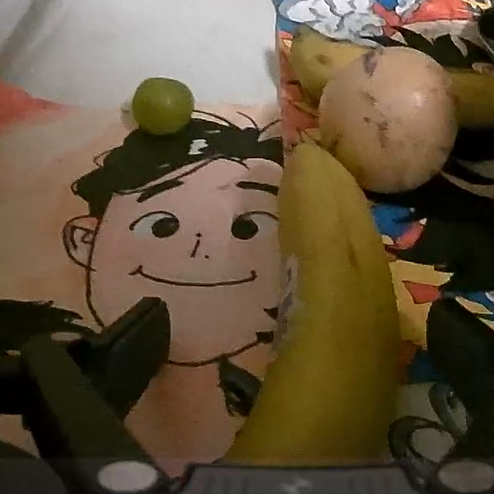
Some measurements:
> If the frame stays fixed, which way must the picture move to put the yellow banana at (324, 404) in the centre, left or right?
Left.
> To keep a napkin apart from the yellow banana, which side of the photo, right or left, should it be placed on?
Left.
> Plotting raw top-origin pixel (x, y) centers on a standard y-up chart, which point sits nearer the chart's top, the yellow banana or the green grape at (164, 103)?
The yellow banana.
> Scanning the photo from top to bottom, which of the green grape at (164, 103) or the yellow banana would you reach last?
The yellow banana.
